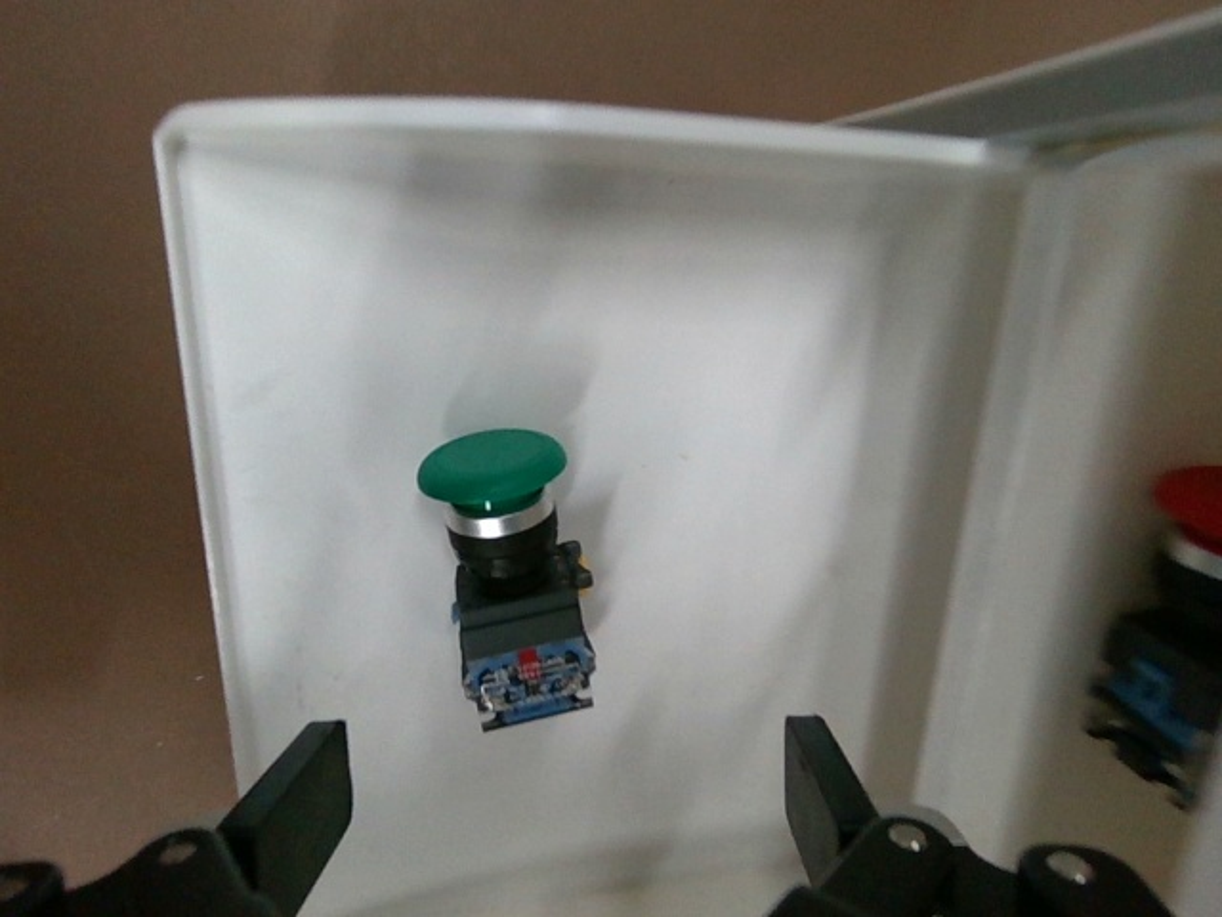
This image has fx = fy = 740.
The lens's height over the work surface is 28.9 centimetres.
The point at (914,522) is 8.2 centimetres above the work surface.
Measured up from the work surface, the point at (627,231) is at 7.4 centimetres.
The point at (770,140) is 10.0 centimetres above the work surface.
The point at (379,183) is 7.9 centimetres above the work surface.
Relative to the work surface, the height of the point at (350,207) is 7.9 centimetres.
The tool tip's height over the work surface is 15.7 centimetres.
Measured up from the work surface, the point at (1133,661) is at 15.8 centimetres.
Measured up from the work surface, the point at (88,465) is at 0.0 centimetres.
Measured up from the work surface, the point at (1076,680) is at 14.2 centimetres.
